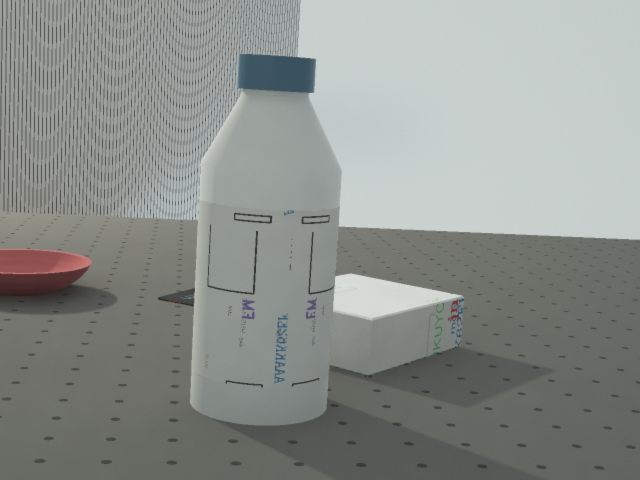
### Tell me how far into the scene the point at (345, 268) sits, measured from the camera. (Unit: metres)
0.733

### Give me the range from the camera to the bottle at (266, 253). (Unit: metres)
0.377

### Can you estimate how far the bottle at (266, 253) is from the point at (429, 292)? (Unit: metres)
0.168

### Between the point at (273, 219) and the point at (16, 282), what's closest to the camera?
point at (273, 219)

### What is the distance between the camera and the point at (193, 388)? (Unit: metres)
0.402

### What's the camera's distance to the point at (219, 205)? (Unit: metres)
0.380

